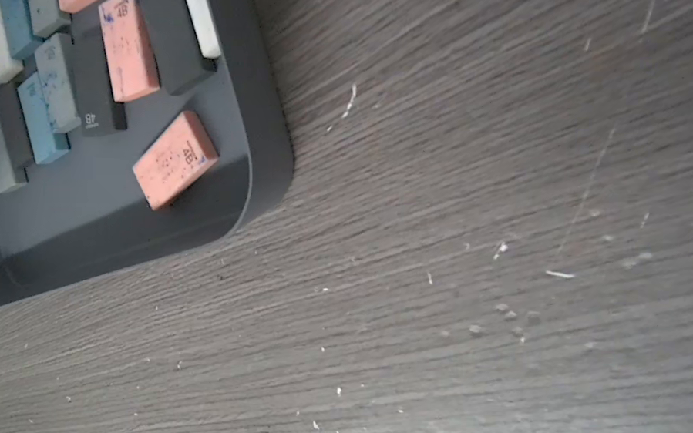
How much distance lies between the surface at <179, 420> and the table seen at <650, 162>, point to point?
9.4 in
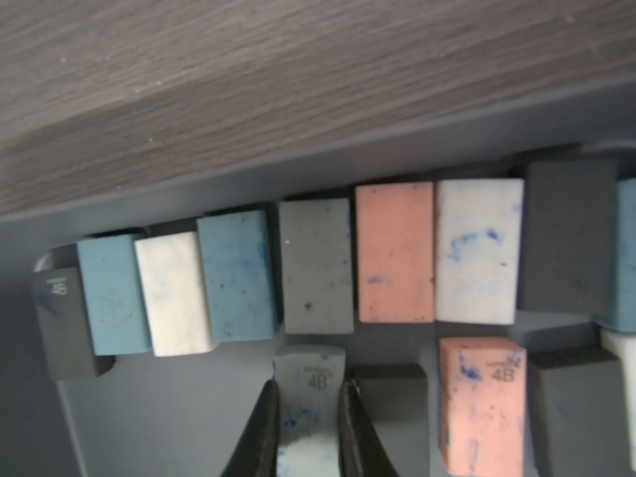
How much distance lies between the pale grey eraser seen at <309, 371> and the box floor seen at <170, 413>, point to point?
3.1 in
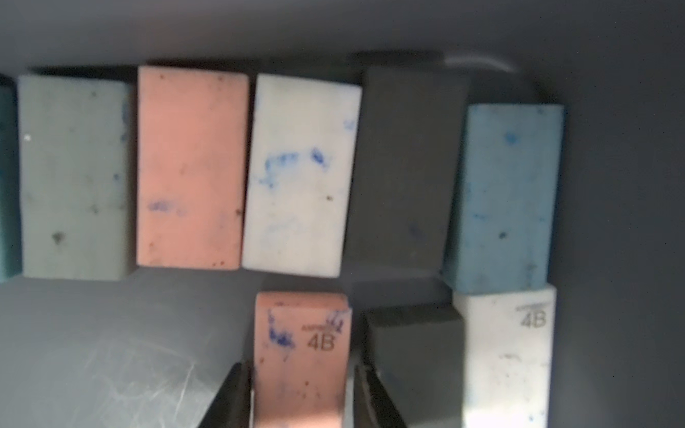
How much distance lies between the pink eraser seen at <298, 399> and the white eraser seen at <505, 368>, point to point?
2.2 in
